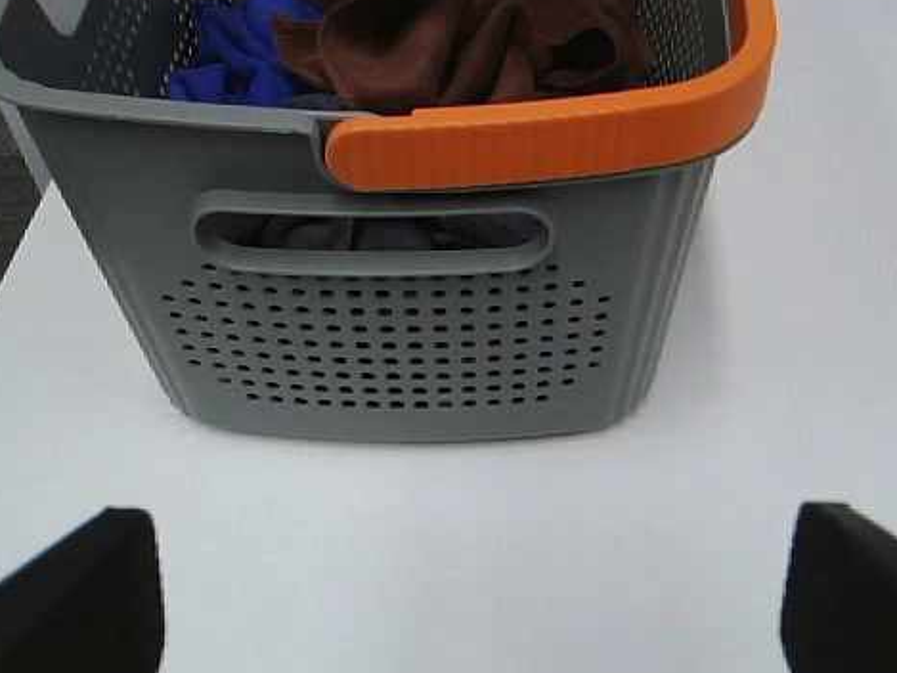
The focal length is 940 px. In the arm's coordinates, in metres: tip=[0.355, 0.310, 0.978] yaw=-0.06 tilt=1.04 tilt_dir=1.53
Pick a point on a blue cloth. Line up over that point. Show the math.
Blue cloth: at (238, 44)
Spot straight below the gripper: below the image
Gap right in the image ≈ -0.122 m
Gap up in the image ≈ 0.363 m
Image right, in the arm's axes = (cos(yaw), sin(yaw)) = (cos(-0.06), sin(-0.06)) = (0.998, -0.060)
Image up, in the arm's axes = (-sin(yaw), cos(yaw)) = (0.060, 0.998)
Move = gap right * image right + gap up * image up = -0.122 * (0.998, -0.060) + 0.363 * (0.060, 0.998) = (-0.100, 0.370) m
Target = tip + move = (0.355, 0.310) + (-0.100, 0.370) = (0.255, 0.680) m
Length of the move = sqrt((-0.100)^2 + 0.370^2) = 0.383 m
Lined up to begin with (within 0.02 m)? 0.383 >= 0.02, so no
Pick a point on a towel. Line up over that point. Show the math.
Towel: at (438, 2)
Spot straight below the gripper: below the image
Gap right in the image ≈ -0.016 m
Gap up in the image ≈ 0.315 m
Image right, in the arm's axes = (cos(yaw), sin(yaw)) = (cos(-0.06), sin(-0.06)) = (0.998, -0.060)
Image up, in the arm's axes = (-sin(yaw), cos(yaw)) = (0.060, 0.998)
Move = gap right * image right + gap up * image up = -0.016 * (0.998, -0.060) + 0.315 * (0.060, 0.998) = (0.003, 0.315) m
Target = tip + move = (0.355, 0.310) + (0.003, 0.315) = (0.358, 0.625) m
Length of the move = sqrt(0.003^2 + 0.315^2) = 0.315 m
Lined up to begin with (within 0.02 m)? 0.315 >= 0.02, so no
